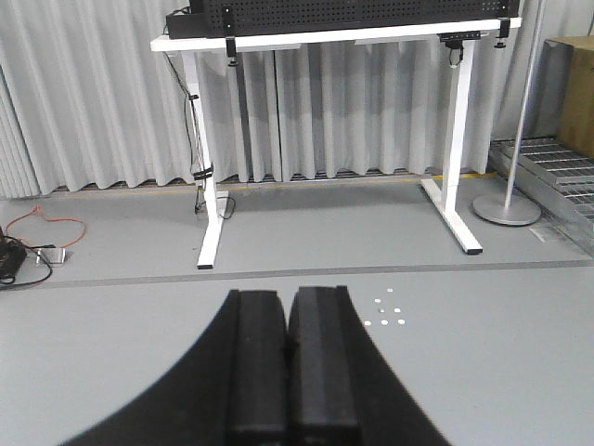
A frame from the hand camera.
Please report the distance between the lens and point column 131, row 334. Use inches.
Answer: I'd say 57.0in.
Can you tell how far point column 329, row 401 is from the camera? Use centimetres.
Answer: About 8.1cm from the camera.
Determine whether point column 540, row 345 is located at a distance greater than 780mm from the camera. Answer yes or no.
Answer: yes
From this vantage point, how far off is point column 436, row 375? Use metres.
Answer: The camera is 1.237m from point column 436, row 375.
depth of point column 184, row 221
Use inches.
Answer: Estimated at 83.0in.
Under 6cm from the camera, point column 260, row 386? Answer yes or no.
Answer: no
